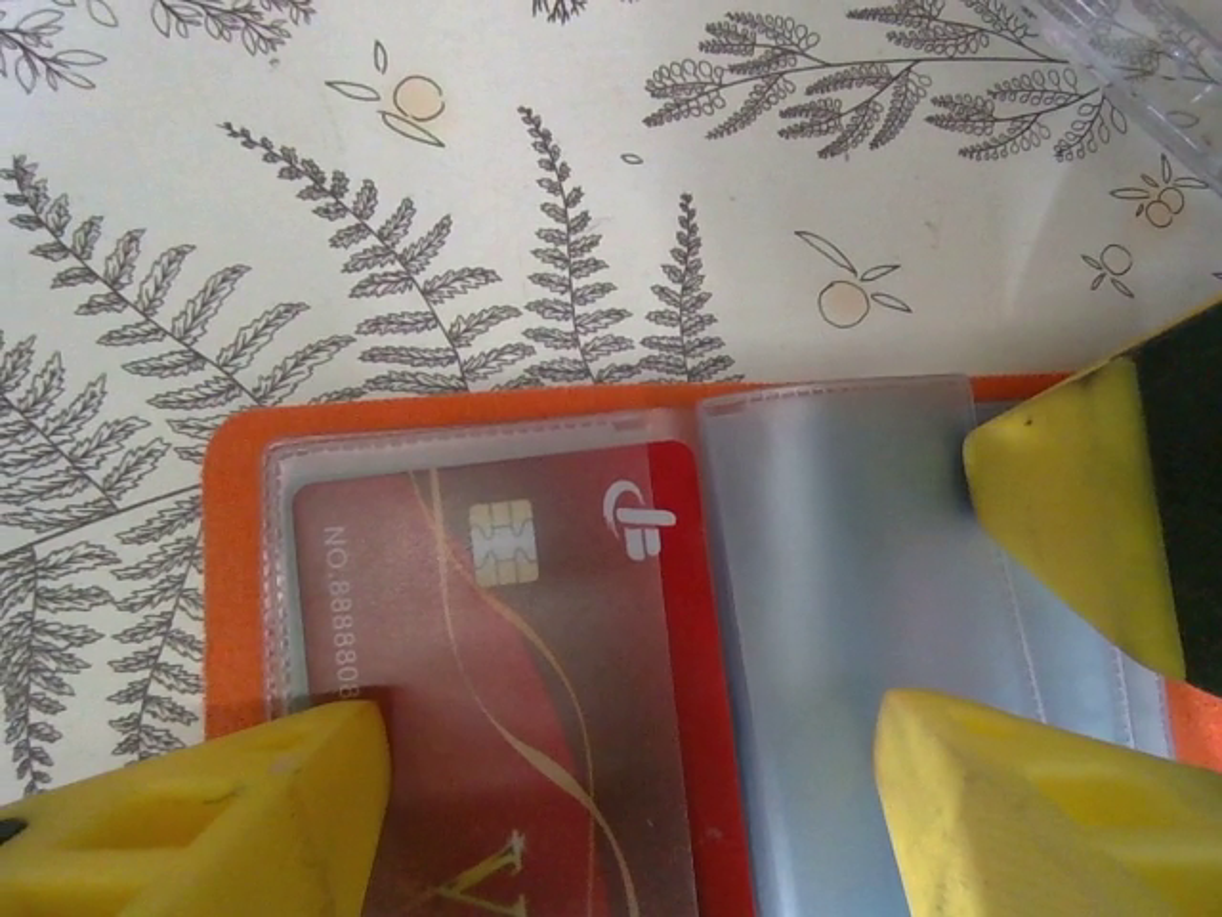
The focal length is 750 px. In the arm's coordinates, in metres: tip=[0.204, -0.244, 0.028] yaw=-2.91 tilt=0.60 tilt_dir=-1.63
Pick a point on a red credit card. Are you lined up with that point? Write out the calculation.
Red credit card: at (516, 650)
Where the gripper would land if it went straight down: (624, 724)
Offset right in the image ~ -0.014 m
Offset up in the image ~ 0.010 m
Image right, in the arm's axes = (cos(yaw), sin(yaw)) = (cos(-2.91), sin(-2.91)) = (-0.973, -0.230)
Image up, in the arm's axes = (-sin(yaw), cos(yaw)) = (0.230, -0.973)
Move = offset right * image right + offset up * image up = -0.014 * (-0.973, -0.230) + 0.010 * (0.230, -0.973) = (0.016, -0.007) m
Target = tip + move = (0.204, -0.244) + (0.016, -0.007) = (0.220, -0.251) m
Length of the move = sqrt(0.016**2 + (-0.007)**2) = 0.017 m
Lined up (within 0.02 m)? 0.017 < 0.02, so yes
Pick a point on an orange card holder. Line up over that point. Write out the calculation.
Orange card holder: at (239, 574)
Where the gripper would land if it went straight down: (624, 724)
Offset right in the image ~ -0.051 m
Offset up in the image ~ 0.020 m
Image right, in the arm's axes = (cos(yaw), sin(yaw)) = (cos(-2.91), sin(-2.91)) = (-0.973, -0.230)
Image up, in the arm's axes = (-sin(yaw), cos(yaw)) = (0.230, -0.973)
Move = offset right * image right + offset up * image up = -0.051 * (-0.973, -0.230) + 0.020 * (0.230, -0.973) = (0.054, -0.008) m
Target = tip + move = (0.204, -0.244) + (0.054, -0.008) = (0.258, -0.252) m
Length of the move = sqrt(0.054**2 + (-0.008)**2) = 0.055 m
Lined up before the move (within 0.02 m)? 0.055 >= 0.02, so no
